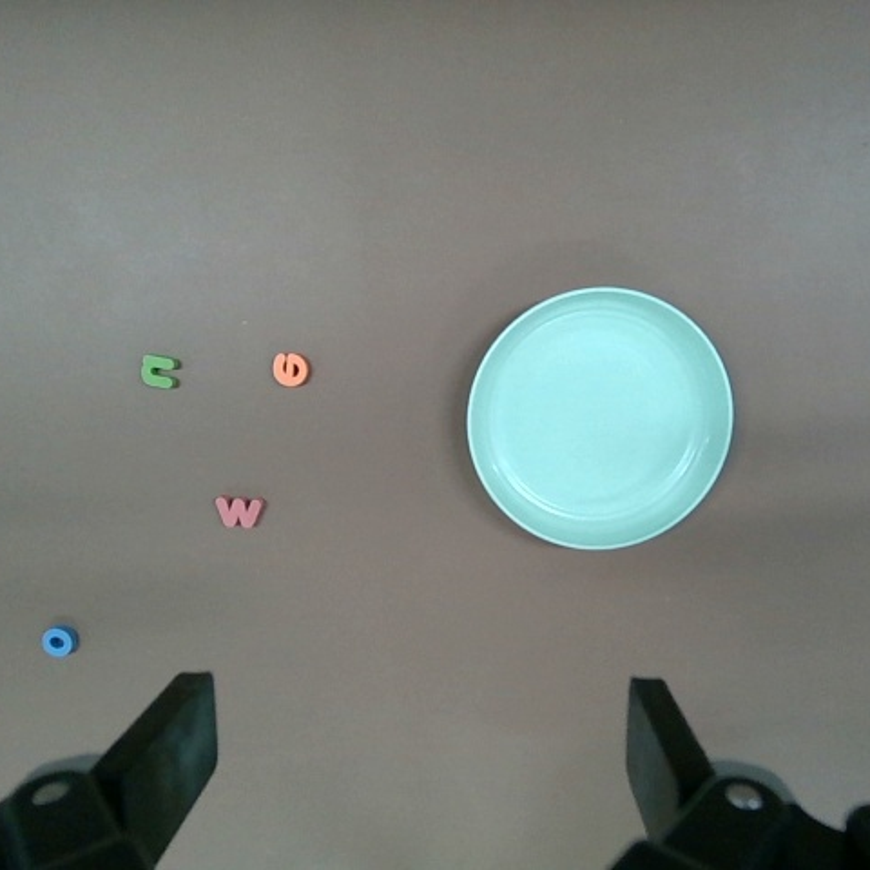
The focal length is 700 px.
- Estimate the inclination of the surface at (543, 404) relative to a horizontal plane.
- approximately 2°
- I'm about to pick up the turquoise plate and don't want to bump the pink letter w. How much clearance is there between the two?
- approximately 170 mm
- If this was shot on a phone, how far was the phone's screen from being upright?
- approximately 79°
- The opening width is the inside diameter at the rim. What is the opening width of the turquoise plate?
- approximately 187 mm
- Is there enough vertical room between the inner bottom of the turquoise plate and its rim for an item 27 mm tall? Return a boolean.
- false
